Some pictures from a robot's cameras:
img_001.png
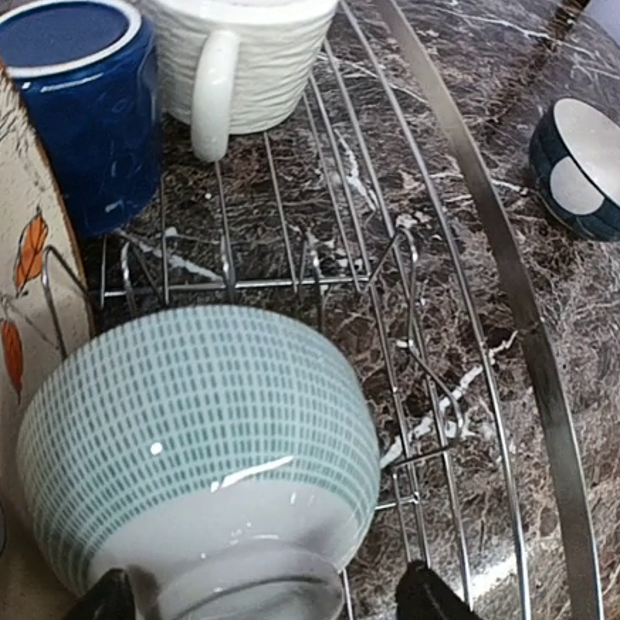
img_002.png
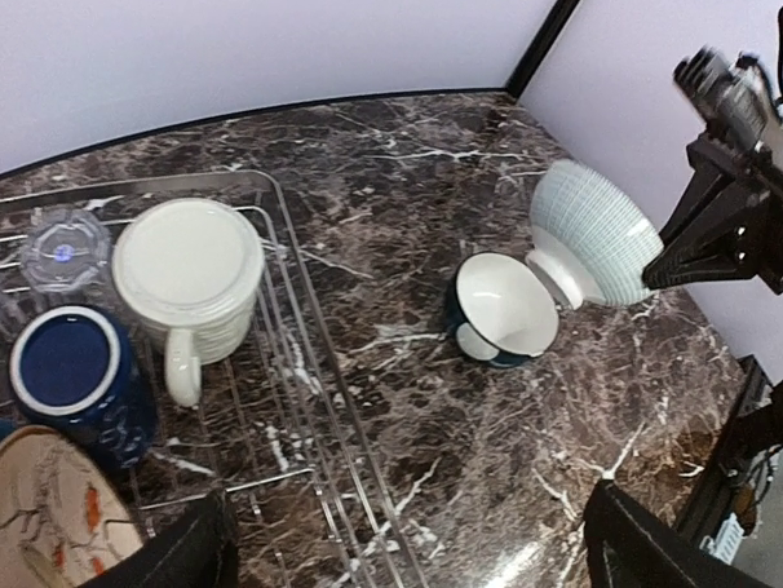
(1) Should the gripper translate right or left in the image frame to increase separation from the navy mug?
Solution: right
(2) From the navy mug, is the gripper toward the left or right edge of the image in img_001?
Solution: right
